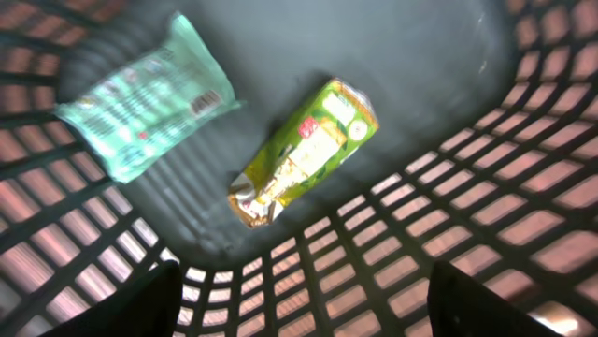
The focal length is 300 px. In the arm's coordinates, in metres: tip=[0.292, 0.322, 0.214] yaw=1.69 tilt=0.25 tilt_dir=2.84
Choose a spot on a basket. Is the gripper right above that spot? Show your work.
Basket: at (472, 196)
Going straight down, the gripper lands at: (279, 170)
Gap right in the image ≈ 0.125 m
Gap up in the image ≈ -0.006 m
Image right, in the arm's axes = (cos(yaw), sin(yaw)) = (cos(1.69), sin(1.69)) = (-0.119, 0.993)
Image up, in the arm's axes = (-sin(yaw), cos(yaw)) = (-0.993, -0.119)
Move = gap right × image right + gap up × image up = 0.125 × (-0.119, 0.993) + (-0.006) × (-0.993, -0.119) = (-0.009, 0.125) m
New position = tip + move = (0.292, 0.322) + (-0.009, 0.125) = (0.283, 0.447) m
Distance to move = √((-0.009)² + 0.125²) = 0.125 m
Lined up (within 0.02 m)? 0.125 ≥ 0.02, so no
